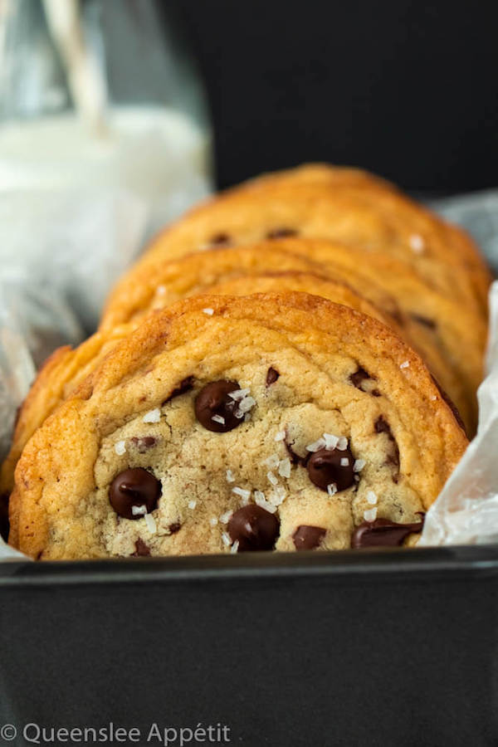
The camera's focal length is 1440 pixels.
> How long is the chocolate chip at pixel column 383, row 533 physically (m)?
0.015 metres
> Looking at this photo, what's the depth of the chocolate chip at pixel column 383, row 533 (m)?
0.298 metres
